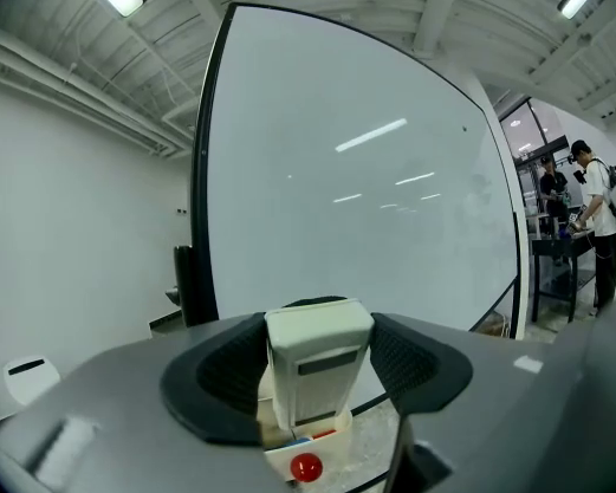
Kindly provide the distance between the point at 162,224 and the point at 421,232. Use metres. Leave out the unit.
2.869

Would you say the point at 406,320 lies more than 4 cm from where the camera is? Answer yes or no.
yes

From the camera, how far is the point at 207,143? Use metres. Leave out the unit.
0.196

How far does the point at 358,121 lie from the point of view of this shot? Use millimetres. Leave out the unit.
266

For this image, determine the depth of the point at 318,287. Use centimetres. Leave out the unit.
24.2

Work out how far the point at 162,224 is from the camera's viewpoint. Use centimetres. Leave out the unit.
209.7

